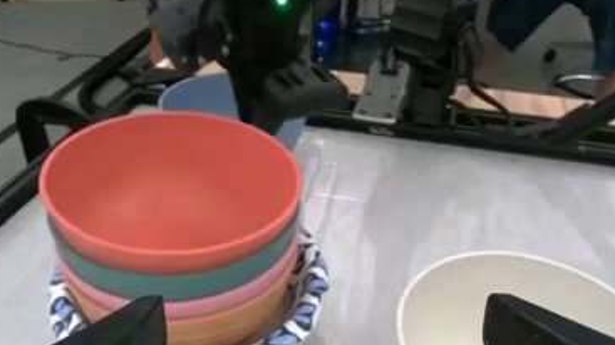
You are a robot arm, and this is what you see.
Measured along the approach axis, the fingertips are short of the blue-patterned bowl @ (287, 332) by 199 millimeters.
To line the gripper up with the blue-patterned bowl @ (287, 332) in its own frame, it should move 2 millimeters left and 121 millimeters down.
